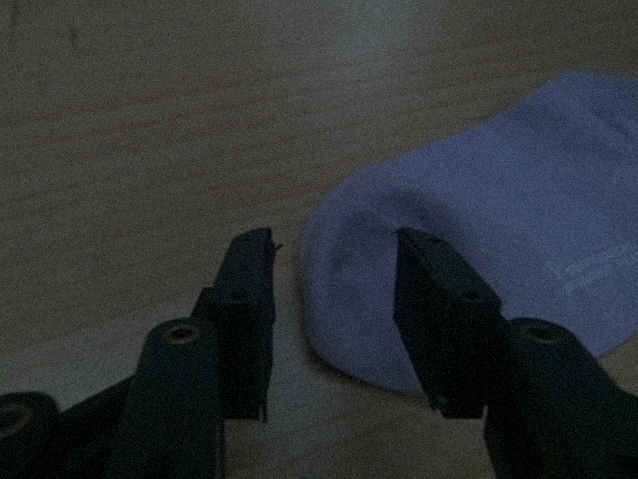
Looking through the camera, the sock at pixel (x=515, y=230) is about 13 centimeters away.
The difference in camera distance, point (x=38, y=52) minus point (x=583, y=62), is -5 centimeters.
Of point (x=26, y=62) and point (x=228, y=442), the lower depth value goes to point (x=228, y=442).
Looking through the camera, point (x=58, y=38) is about 16 centimeters away.
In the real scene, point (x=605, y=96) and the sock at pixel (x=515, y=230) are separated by 9 centimeters, point to point.
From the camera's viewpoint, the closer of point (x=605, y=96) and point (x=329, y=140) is point (x=329, y=140).
